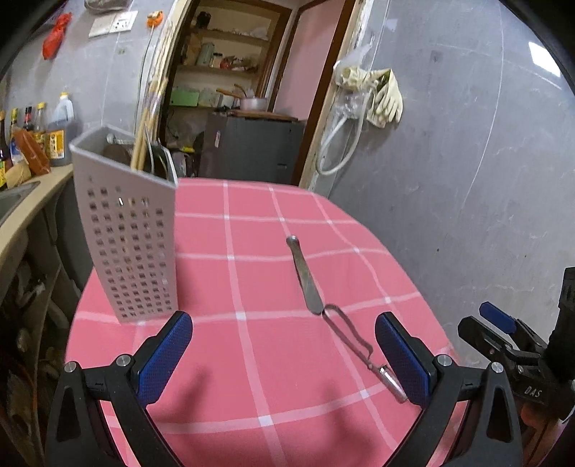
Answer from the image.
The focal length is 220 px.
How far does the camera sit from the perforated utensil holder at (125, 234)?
124 millimetres

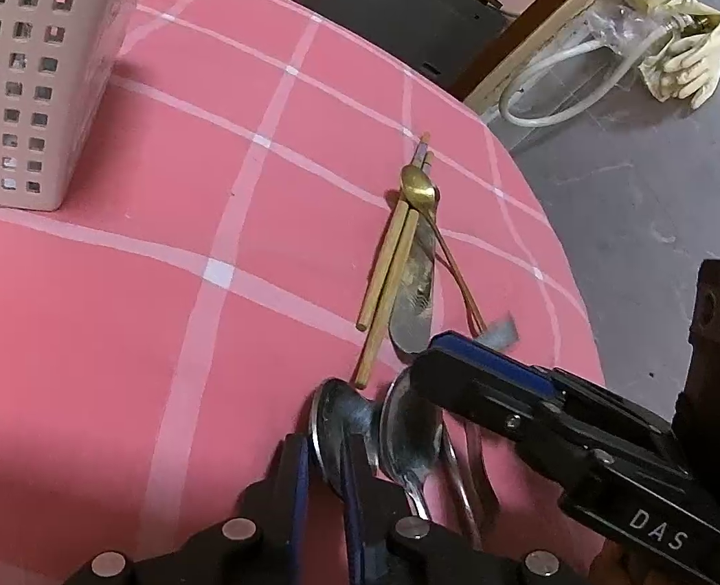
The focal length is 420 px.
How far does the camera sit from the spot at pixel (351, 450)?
103 millimetres

